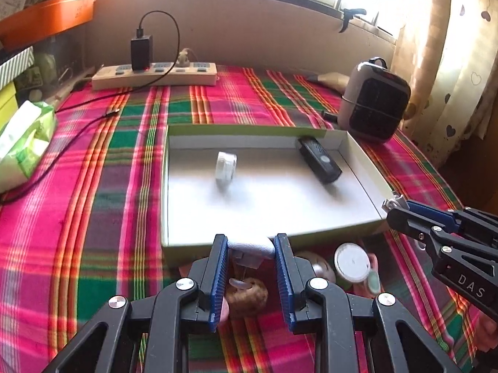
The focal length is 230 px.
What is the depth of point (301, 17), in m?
0.460
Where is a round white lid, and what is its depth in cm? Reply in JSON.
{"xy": [353, 262], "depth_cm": 16.0}
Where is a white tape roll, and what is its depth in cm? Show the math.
Location: (225, 165)
Opposite edges: (222, 187), (228, 153)
Size in pixels = √((228 - 222)² + (187 - 153)²) = 35 px
Physical size ≈ 3.6 cm
Distance from the camera = focal length · physical size / size in pixels = 230 · 3.6 / 35 = 23.7 cm
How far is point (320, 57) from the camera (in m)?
0.546
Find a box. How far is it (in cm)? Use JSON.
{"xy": [359, 161], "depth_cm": 27.5}
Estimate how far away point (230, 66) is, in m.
0.502
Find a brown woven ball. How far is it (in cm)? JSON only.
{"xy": [247, 296], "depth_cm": 13.6}
